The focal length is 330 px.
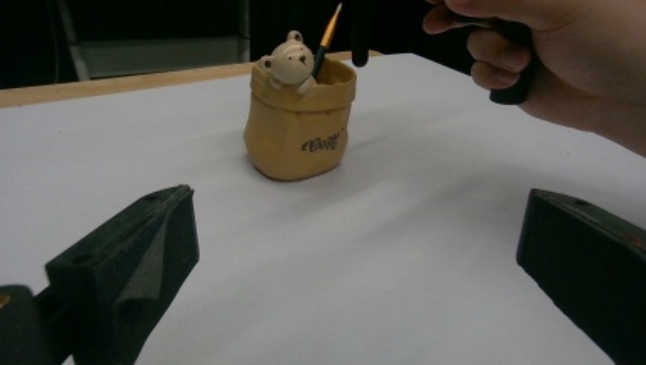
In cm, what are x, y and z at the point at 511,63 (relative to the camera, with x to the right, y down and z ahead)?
(12.0, -7.6, 20.8)

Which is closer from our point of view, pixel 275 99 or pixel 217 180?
pixel 275 99

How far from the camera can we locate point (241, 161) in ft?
0.899

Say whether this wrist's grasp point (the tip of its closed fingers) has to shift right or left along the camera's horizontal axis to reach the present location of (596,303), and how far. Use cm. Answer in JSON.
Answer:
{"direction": "right", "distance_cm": 4.9}

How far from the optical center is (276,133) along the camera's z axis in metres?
0.236

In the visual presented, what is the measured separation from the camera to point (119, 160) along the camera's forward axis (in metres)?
0.254

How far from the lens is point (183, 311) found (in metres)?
0.162

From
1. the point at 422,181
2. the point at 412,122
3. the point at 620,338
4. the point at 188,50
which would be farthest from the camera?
the point at 188,50

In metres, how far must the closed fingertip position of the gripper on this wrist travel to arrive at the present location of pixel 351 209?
0.133

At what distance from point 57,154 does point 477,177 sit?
0.350m

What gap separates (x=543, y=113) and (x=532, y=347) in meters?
0.154

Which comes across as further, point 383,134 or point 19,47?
point 19,47

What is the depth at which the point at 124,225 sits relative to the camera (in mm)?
66

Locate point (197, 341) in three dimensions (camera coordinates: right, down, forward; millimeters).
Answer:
(-58, 73, 151)

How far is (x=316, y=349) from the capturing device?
0.512 ft

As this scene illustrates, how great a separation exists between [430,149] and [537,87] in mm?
121

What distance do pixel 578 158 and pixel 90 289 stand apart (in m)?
0.446

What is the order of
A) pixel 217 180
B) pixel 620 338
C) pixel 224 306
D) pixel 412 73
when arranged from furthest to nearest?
pixel 412 73
pixel 217 180
pixel 224 306
pixel 620 338

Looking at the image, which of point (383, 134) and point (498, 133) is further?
point (498, 133)

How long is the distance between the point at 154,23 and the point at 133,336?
170.0 cm

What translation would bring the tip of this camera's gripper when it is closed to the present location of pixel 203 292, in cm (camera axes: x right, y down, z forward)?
(-7.3, 5.1, 5.9)

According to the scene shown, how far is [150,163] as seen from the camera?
10.08 inches

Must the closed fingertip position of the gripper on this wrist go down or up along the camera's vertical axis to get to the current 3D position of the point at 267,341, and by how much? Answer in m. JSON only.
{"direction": "down", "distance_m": 0.069}

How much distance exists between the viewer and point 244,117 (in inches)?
13.35

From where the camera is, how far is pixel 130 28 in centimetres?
138.1

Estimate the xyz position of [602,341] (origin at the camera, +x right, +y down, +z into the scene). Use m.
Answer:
(0.059, 0.034, 0.069)

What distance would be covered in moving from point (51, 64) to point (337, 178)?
1532 millimetres
